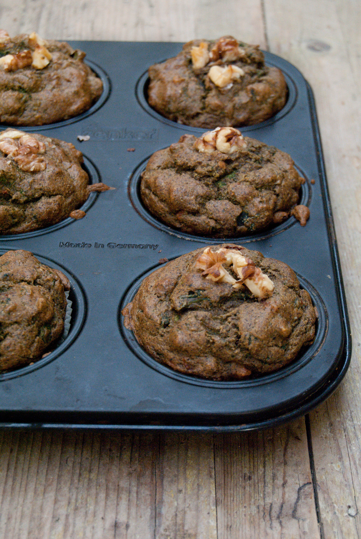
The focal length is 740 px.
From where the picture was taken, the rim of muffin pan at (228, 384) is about 10.3 inches away.
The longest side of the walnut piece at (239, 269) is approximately 1.1 inches.
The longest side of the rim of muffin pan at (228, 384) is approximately 2.9 inches.
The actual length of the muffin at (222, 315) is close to 2.7 inches.
